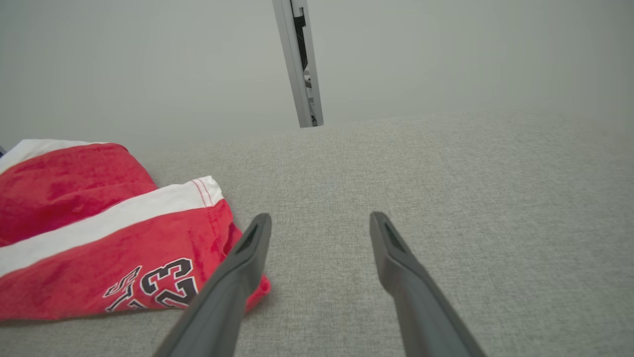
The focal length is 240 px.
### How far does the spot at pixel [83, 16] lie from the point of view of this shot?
20.1 in

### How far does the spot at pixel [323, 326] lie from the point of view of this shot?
5.4 in

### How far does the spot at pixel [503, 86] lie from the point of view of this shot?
22.4 in

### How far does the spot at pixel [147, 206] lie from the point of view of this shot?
8.1 in

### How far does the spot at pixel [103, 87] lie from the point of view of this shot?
24.0 in

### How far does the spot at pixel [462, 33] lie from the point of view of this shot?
20.2 in

